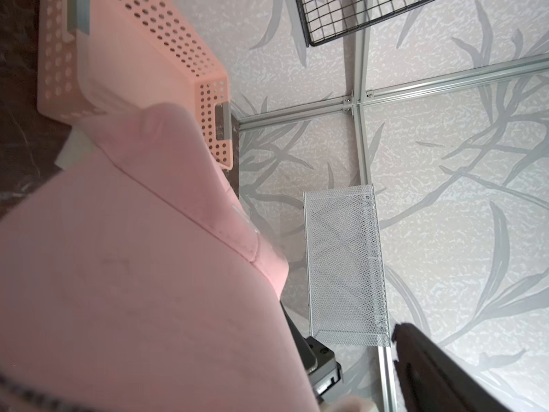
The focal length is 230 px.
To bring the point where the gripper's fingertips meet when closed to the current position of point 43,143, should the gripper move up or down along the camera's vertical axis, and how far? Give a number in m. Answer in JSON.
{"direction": "up", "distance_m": 0.114}

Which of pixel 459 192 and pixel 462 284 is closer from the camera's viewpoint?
pixel 462 284

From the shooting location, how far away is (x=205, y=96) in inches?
20.76

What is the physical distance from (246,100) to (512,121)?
29.64 inches

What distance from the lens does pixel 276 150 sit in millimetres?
774

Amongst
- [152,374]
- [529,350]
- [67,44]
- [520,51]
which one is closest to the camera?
[152,374]

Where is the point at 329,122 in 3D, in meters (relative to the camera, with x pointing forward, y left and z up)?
(0.735, -0.182, 0.253)

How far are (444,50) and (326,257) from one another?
1.919ft

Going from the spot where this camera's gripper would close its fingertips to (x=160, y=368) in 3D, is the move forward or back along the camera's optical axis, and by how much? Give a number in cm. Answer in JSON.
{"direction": "back", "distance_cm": 2.3}

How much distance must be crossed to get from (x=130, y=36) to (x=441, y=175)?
75.0cm

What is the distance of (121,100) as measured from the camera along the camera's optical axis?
360mm

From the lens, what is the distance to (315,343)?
8.14 inches

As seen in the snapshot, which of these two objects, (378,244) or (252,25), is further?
(378,244)

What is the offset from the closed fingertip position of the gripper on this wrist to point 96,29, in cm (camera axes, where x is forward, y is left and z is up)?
(23.9, 24.8, 27.5)

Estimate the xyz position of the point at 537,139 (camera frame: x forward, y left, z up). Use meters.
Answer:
(0.558, -0.699, 0.165)

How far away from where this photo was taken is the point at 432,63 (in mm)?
587

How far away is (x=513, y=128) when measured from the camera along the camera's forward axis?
577 mm

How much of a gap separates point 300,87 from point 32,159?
59.6 centimetres

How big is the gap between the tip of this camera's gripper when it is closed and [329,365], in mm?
121

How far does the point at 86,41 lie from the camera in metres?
0.239

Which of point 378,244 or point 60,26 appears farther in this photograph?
point 378,244

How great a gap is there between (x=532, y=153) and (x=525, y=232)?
200mm

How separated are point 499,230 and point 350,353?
19.28 inches

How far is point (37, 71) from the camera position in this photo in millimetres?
270

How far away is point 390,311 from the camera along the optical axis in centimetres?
59.2

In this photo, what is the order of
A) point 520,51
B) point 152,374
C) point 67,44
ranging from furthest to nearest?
point 520,51, point 67,44, point 152,374

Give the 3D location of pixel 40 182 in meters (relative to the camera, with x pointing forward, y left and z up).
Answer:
(0.266, 0.246, 0.023)
